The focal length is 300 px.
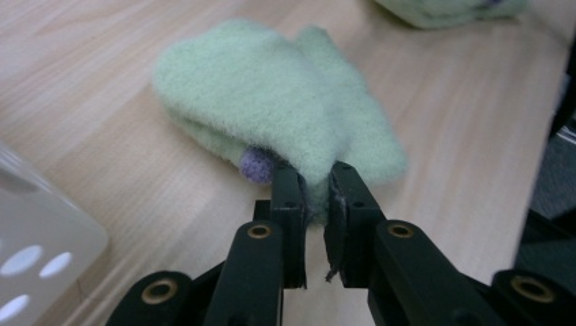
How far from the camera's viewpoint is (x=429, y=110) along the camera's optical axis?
0.524 ft

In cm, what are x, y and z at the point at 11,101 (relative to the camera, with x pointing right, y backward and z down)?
(-13.2, -14.0, -3.0)

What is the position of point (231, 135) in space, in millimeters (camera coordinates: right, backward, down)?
(-19, -99, -9)

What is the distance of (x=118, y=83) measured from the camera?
15.0 centimetres

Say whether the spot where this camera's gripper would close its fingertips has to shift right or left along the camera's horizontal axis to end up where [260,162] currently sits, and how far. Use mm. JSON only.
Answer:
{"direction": "left", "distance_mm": 19}

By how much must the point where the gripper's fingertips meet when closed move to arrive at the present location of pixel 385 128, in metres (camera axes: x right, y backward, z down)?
(0.029, -0.005, -0.021)

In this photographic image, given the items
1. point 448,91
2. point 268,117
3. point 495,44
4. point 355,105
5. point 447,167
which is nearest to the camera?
point 268,117

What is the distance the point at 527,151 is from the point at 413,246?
136mm

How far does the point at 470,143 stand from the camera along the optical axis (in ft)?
0.500

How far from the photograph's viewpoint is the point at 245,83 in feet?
0.336

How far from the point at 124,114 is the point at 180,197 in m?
0.053

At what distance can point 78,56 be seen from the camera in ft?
0.508

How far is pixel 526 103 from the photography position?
16.7 centimetres

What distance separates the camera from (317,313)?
11.3cm

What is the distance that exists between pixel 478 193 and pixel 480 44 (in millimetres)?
105

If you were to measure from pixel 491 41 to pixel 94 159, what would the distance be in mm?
237

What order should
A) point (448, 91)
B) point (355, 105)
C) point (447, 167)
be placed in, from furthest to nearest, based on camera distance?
point (448, 91) → point (447, 167) → point (355, 105)

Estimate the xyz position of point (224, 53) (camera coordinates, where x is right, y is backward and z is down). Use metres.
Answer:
(-0.024, -0.113, -0.042)

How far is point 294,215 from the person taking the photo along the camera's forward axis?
0.071 meters

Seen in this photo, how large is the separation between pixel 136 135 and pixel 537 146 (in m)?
0.204

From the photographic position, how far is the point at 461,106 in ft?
0.533

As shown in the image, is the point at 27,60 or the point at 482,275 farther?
the point at 27,60

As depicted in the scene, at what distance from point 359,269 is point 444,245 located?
2.97 inches

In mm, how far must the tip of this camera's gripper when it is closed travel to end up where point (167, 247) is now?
64

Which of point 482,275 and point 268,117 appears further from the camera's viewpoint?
point 482,275

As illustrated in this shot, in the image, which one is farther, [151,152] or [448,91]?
[448,91]

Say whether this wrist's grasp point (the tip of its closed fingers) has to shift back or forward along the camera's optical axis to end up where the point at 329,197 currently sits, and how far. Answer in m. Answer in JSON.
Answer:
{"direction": "back", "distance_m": 0.025}
